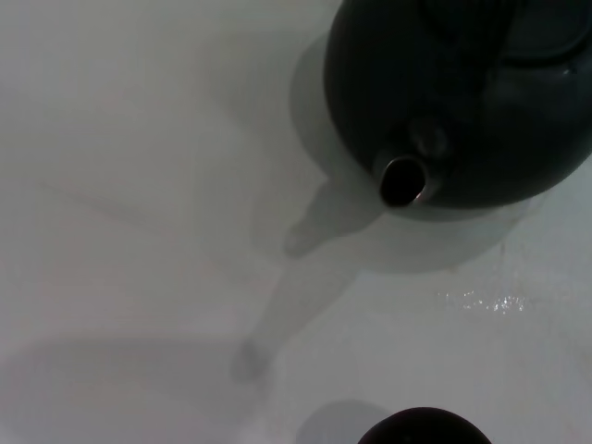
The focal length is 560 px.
Need the farther of the teapot @ column 462, row 92 and the spot at pixel column 236, row 197 from the camera. Return JSON.
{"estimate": "spot at pixel column 236, row 197"}

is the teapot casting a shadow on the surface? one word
Yes

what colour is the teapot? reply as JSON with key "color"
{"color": "black"}

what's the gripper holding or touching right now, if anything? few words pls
nothing that can be seen

